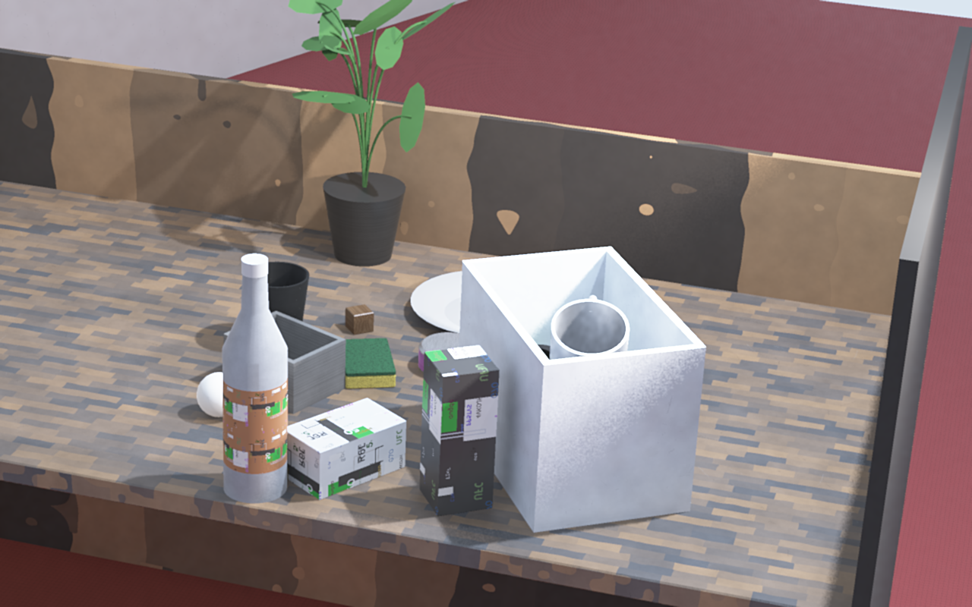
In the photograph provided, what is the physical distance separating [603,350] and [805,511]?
0.315 metres

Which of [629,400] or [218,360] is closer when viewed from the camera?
[629,400]

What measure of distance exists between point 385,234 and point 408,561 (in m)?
0.631

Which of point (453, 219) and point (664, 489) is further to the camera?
point (453, 219)

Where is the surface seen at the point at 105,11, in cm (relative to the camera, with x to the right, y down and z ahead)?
(-100.0, -76.9, 552.9)

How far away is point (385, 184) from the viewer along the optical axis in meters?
3.147

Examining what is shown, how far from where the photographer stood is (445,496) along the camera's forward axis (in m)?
2.482

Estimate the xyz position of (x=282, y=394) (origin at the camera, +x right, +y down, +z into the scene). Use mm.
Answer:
(-239, 106, 2460)

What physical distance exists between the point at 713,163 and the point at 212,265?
75.5 cm

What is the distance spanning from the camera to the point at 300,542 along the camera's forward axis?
3.512 meters

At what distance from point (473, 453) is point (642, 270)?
75.4cm

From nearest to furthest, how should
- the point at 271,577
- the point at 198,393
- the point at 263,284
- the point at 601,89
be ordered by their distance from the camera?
the point at 263,284 < the point at 198,393 < the point at 271,577 < the point at 601,89

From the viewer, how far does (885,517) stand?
7.786 ft

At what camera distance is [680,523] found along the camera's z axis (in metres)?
2.499

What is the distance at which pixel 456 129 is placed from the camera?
313.6 cm

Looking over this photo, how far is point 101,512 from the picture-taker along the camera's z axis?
360.1 cm

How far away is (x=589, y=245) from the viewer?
3.152 metres
